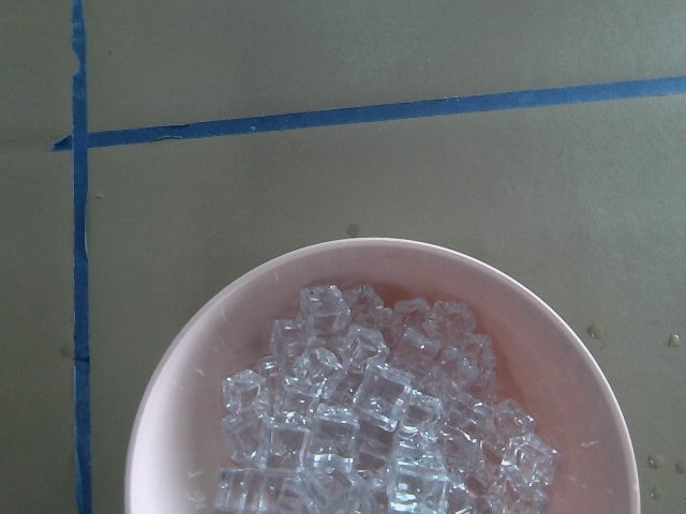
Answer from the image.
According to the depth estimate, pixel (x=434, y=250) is 20.1 centimetres from the camera.
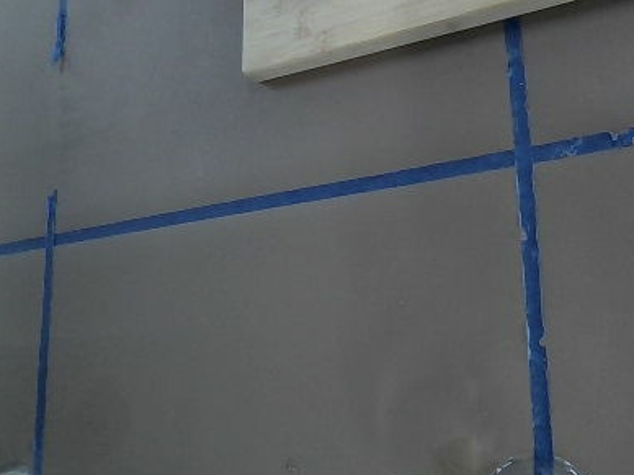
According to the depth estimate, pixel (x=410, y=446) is 42.6 centimetres from the camera.
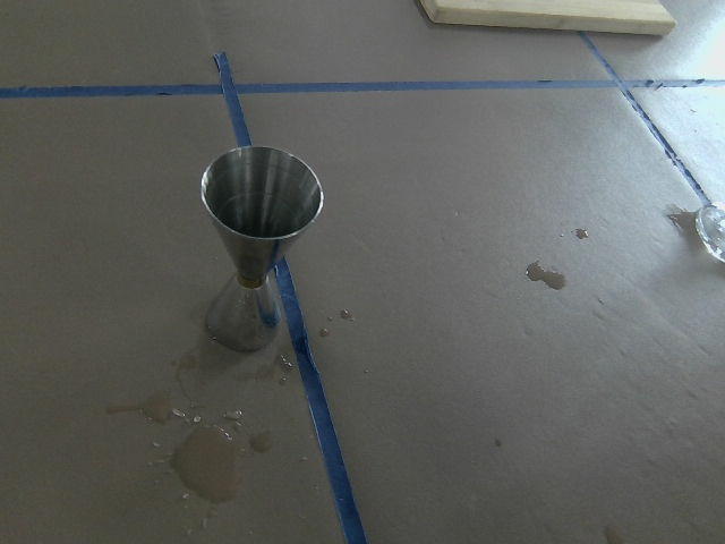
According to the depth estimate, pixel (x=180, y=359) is 28.2 centimetres from the camera.
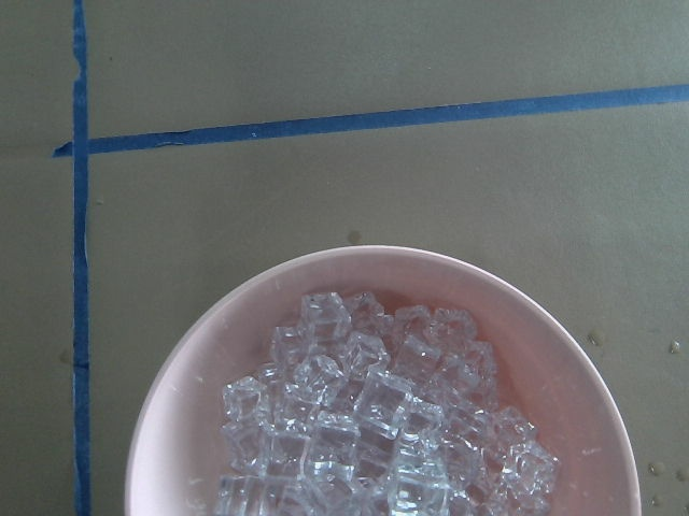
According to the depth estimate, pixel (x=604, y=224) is 29.7 centimetres from the camera.
